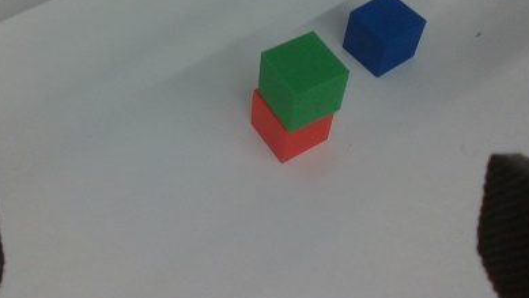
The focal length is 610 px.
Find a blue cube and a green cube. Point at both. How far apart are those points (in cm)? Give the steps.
Blue cube: at (385, 26), depth: about 55.5 cm
Green cube: at (303, 74), depth: about 45.9 cm
Difference across the image: about 9.6 cm
Depth difference = 55.5 - 45.9 = 9.6 cm
Distance = sqrt(difference across the image^2 + depth difference^2) = sqrt(9.6^2 + 9.6^2) = 13.6 cm
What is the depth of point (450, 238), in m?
0.478
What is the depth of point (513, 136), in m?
0.535
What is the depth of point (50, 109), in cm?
56.6
